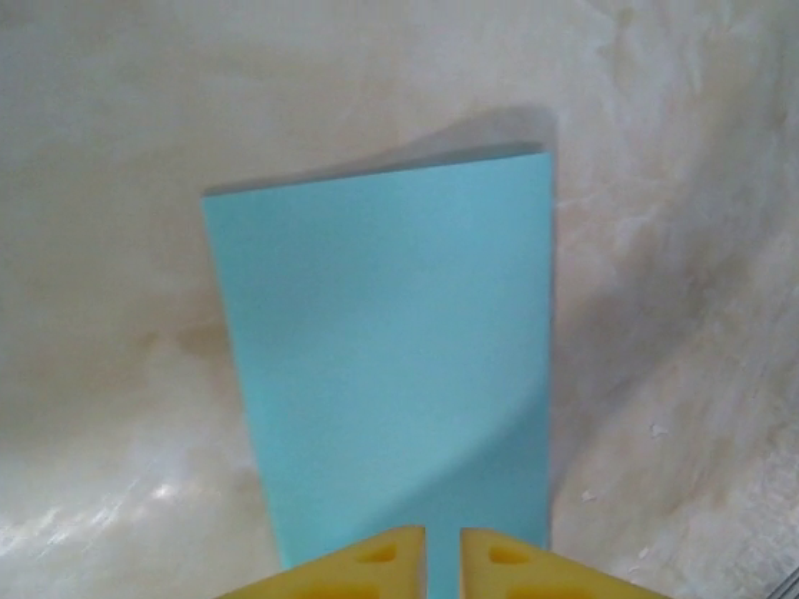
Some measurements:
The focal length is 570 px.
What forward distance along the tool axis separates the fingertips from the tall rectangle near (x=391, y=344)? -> 6.0 cm
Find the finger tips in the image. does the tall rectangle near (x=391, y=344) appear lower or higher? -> higher
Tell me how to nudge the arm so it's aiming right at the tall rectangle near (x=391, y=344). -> 1.3 cm to the left / 1.0 cm up
